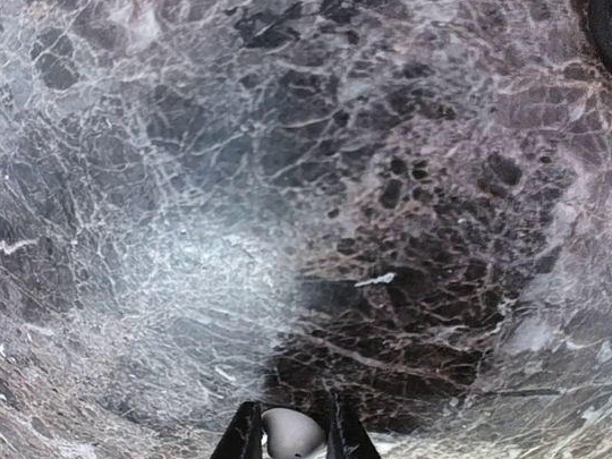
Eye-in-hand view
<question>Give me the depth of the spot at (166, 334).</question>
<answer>~9.8 centimetres</answer>
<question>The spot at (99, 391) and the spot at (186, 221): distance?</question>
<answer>~8.4 centimetres</answer>
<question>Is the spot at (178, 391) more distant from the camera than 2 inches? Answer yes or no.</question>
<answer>yes</answer>
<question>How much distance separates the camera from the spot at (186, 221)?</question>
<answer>~8.4 centimetres</answer>
